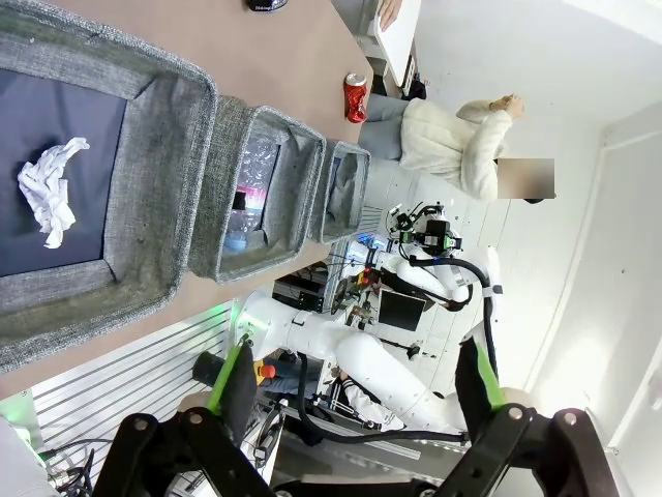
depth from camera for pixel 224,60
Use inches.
16.8in.

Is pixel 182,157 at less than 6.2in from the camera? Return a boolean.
False

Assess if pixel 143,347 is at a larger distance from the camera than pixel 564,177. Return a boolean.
False

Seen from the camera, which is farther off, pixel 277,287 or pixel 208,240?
Pixel 277,287.

